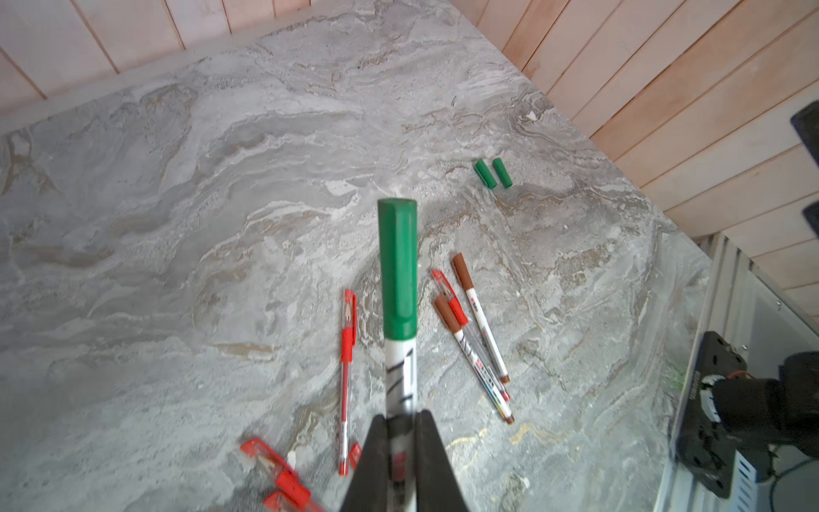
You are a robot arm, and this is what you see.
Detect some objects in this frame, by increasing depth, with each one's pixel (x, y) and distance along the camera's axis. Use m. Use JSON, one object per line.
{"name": "green marker cap", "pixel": [403, 274], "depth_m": 0.070}
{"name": "red pen", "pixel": [291, 496], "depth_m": 0.220}
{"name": "red pen", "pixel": [349, 330], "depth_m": 0.271}
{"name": "brown marker", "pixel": [493, 388], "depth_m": 0.294}
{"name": "red pen", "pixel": [445, 289], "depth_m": 0.317}
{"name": "brown marker", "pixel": [458, 262], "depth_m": 0.331}
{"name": "green marker cap", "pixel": [483, 170], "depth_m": 0.388}

